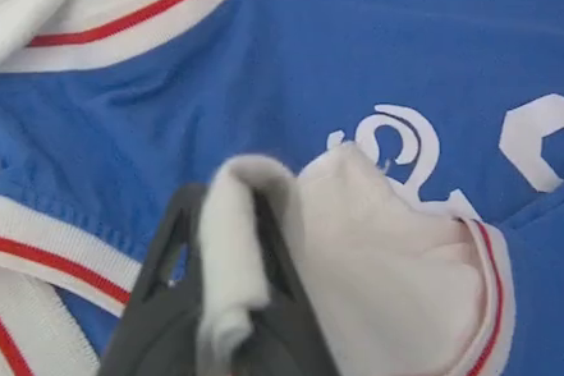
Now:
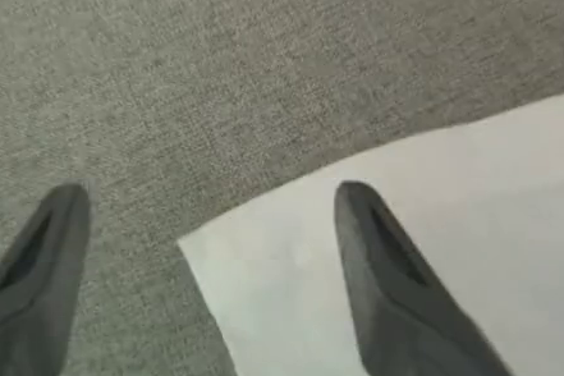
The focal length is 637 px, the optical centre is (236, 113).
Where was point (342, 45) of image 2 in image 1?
out of view
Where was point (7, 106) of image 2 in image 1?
out of view
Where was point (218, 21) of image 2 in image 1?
out of view
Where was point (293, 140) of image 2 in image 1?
out of view
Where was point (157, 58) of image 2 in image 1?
out of view
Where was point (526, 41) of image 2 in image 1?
out of view
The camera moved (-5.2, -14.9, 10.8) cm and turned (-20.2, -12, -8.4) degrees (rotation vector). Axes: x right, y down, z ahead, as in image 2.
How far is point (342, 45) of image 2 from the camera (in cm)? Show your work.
Match in image 1: out of view, so can't triangulate
Depth by eye ≈ 16.1 cm
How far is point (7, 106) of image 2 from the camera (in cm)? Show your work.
Match in image 1: out of view, so can't triangulate
Depth by eye ≈ 16.6 cm
